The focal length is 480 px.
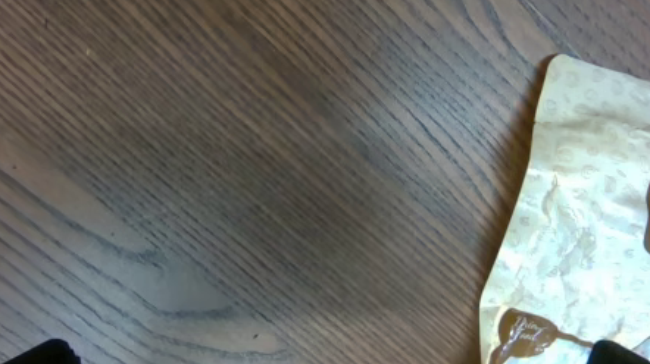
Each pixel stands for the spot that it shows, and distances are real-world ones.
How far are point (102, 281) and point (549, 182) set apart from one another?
7.30 inches

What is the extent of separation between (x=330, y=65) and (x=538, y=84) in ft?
0.262

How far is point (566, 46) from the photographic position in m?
0.180

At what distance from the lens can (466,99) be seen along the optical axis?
18.3 centimetres

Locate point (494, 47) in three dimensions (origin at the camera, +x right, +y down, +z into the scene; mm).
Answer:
(63, -50, 180)

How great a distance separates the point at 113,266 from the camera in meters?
0.193

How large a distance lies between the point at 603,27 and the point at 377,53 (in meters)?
0.085

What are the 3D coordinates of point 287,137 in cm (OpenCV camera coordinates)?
(-1.4, -1.7, 18.4)

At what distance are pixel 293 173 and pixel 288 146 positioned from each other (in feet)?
0.036

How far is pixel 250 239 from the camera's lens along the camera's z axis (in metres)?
0.192

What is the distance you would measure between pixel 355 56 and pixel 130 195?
10.3 centimetres

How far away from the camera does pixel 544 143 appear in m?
0.187

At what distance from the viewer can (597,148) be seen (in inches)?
7.36

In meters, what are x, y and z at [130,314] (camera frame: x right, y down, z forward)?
(-0.082, 0.056, 0.198)

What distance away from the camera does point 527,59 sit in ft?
0.593

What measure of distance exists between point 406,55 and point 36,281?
174mm

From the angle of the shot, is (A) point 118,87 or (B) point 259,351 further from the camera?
(B) point 259,351

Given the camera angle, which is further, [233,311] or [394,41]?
[233,311]

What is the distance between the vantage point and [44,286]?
0.639 ft

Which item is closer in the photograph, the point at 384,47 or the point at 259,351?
the point at 384,47

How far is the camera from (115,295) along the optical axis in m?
0.196
